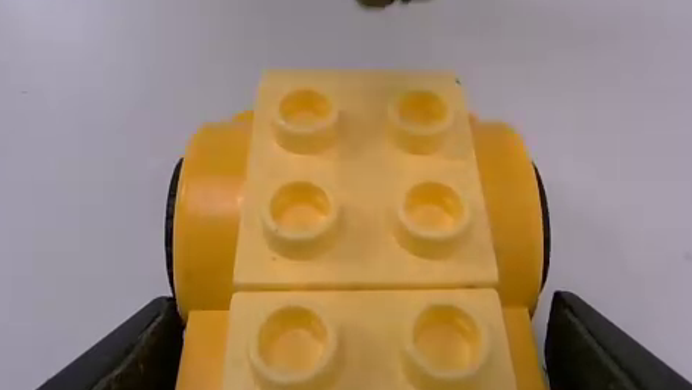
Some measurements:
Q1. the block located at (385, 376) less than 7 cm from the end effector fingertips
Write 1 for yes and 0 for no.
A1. 1

